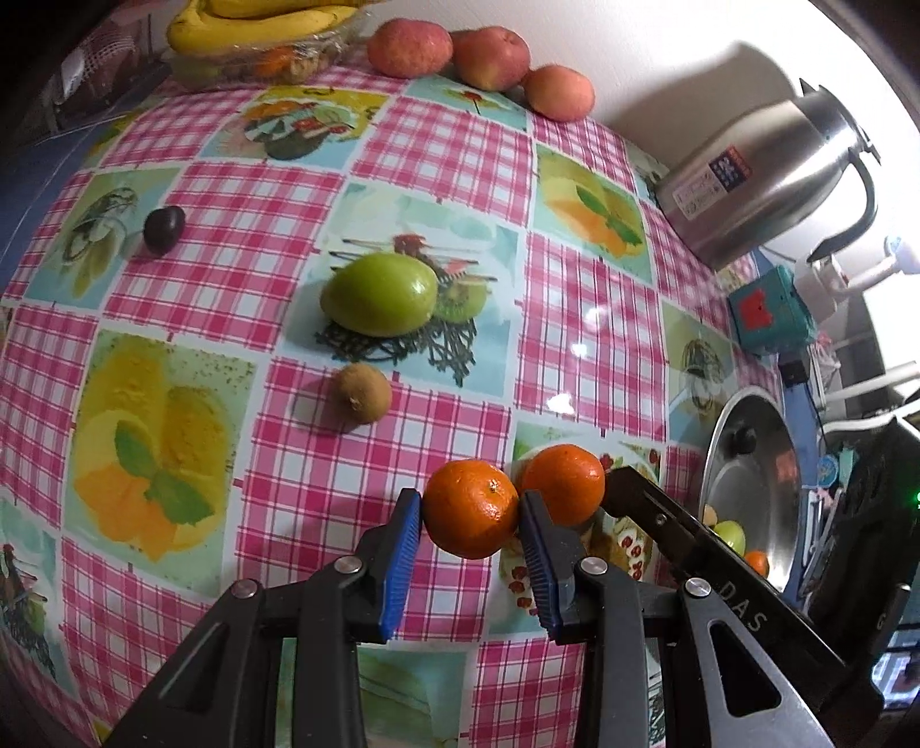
Real dimensions only: which is smaller, the green fruit at <384, 294> or the kiwi-like brown fruit at <362, 390>? Answer in JSON.
Answer:
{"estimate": "kiwi-like brown fruit"}
Please state how far the green fruit at <384, 294> has to travel left/right, up/down and forward/back, in directions relative to the camera, to get to the kiwi-like brown fruit at <362, 390>. [inches] Positive means right and up and forward. Answer in JSON.
Answer:
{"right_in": -0.3, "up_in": -1.6, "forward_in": -0.1}
